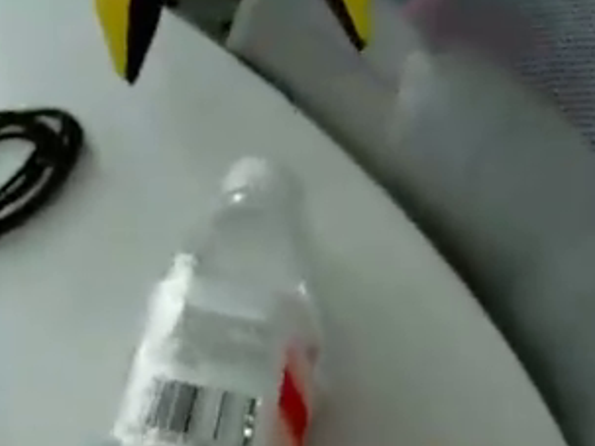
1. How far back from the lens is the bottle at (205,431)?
3.4 inches.
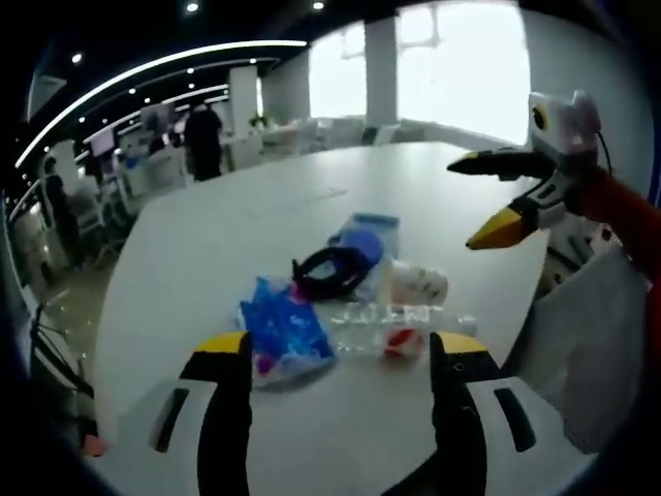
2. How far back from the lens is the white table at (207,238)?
18.2 inches.
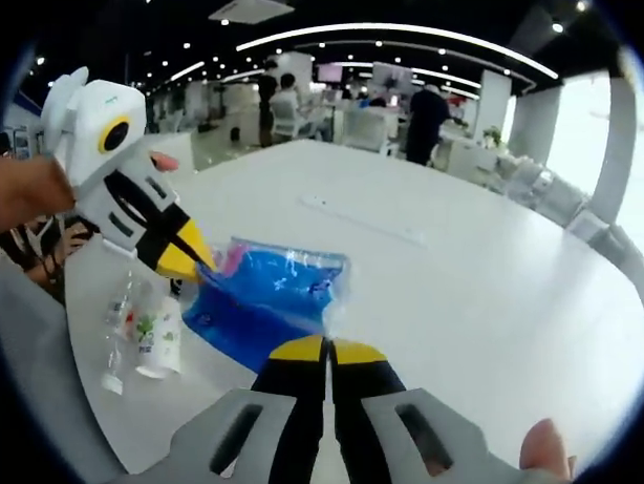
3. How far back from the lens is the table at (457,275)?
13.0 inches.
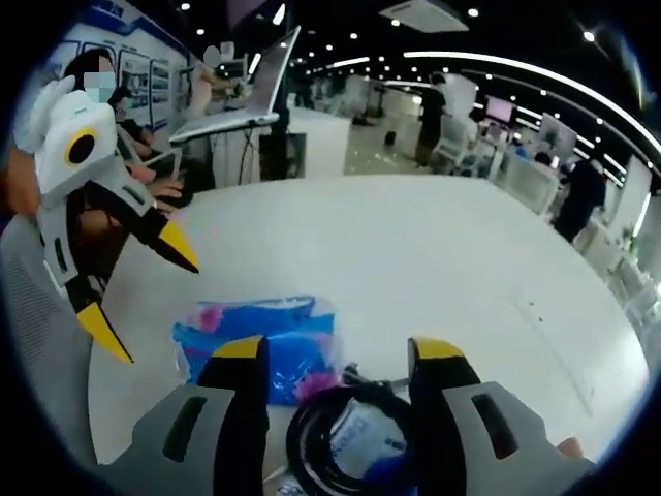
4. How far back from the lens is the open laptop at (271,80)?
16.4 inches.
